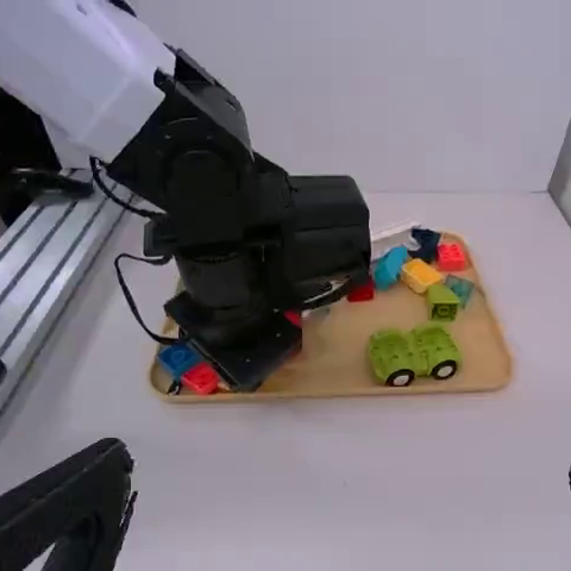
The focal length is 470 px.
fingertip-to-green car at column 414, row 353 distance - 396 mm
